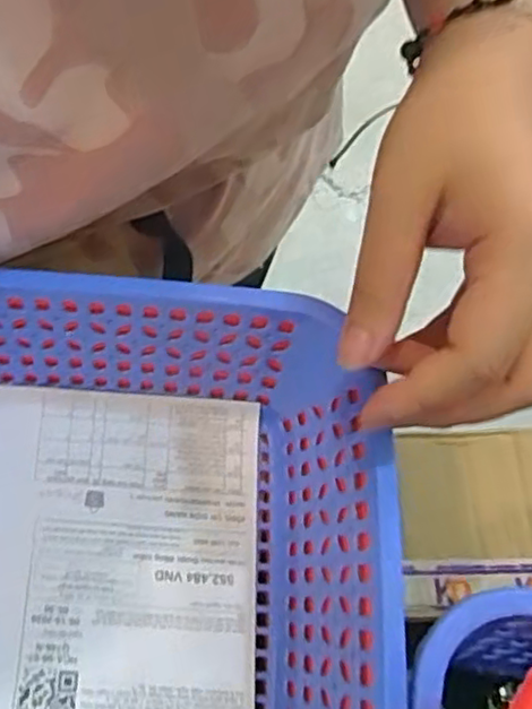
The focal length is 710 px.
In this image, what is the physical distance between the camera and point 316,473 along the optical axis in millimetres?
315

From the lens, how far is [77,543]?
316mm

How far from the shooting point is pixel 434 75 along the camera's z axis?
0.264 m

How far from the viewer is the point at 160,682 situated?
0.306 m

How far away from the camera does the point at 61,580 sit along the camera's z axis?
31.0 cm

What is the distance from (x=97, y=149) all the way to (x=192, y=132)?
35mm

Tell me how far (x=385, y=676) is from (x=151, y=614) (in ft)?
0.360

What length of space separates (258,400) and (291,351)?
0.048 meters

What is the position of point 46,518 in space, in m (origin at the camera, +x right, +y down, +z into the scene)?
(-0.102, 0.076, 0.316)

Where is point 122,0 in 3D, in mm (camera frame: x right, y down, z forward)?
(-43, -105, 202)

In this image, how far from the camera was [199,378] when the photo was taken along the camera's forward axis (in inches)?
13.11

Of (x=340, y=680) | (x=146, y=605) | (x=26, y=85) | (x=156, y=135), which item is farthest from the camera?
(x=146, y=605)

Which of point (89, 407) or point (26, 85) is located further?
point (89, 407)

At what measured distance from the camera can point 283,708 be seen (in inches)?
12.20

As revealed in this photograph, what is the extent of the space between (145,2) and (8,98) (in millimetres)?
52

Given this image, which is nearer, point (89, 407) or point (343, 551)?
point (343, 551)

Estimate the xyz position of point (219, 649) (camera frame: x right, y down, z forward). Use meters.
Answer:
(-0.023, 0.129, 0.315)

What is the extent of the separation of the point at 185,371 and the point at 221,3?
16.7cm

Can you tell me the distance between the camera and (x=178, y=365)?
32.4 cm

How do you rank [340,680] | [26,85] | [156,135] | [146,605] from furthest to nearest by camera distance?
[146,605] → [340,680] → [156,135] → [26,85]

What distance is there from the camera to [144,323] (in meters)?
0.297

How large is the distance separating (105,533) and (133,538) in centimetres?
1.3

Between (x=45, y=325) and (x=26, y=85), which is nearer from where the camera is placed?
(x=26, y=85)
